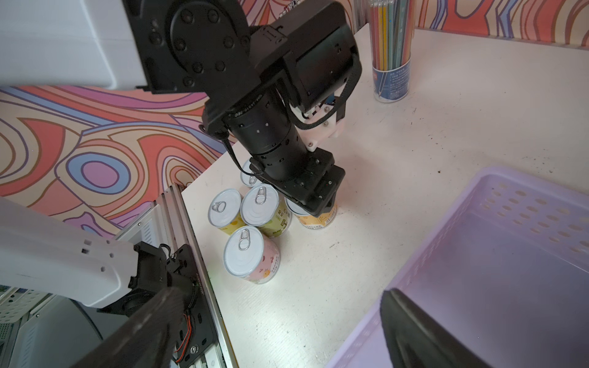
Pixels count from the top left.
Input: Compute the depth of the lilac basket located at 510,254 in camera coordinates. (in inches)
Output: about 9.8 inches
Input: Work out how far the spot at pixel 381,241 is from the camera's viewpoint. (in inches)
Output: about 12.2 inches
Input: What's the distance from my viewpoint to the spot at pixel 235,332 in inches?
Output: about 13.0 inches
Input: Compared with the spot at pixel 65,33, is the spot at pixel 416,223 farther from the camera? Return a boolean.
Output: true
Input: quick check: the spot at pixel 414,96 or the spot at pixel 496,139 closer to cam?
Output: the spot at pixel 496,139
